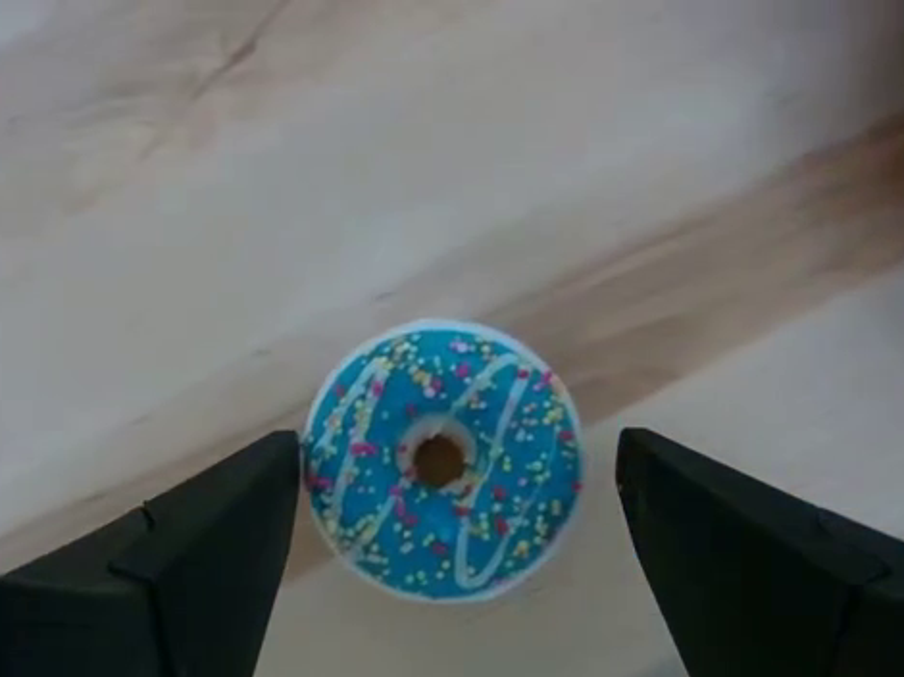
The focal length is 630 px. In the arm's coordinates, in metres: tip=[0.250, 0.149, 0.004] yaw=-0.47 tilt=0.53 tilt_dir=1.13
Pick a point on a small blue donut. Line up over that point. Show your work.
Small blue donut: at (441, 462)
Spot straight below the gripper: (464, 461)
Gap right in the image ≈ -0.004 m
Gap up in the image ≈ 0.000 m
Image right, in the arm's axes = (cos(yaw), sin(yaw)) = (cos(-0.47), sin(-0.47)) = (0.892, -0.453)
Image up, in the arm's axes = (-sin(yaw), cos(yaw)) = (0.453, 0.892)
Move = gap right * image right + gap up * image up = -0.004 * (0.892, -0.453) + 0.000 * (0.453, 0.892) = (-0.004, 0.002) m
Target = tip + move = (0.250, 0.149) + (-0.004, 0.002) = (0.246, 0.151) m
Distance to move = sqrt((-0.004)^2 + 0.002^2) = 0.004 m
Lined up before moving (within 0.02 m)? 0.004 < 0.02, so yes
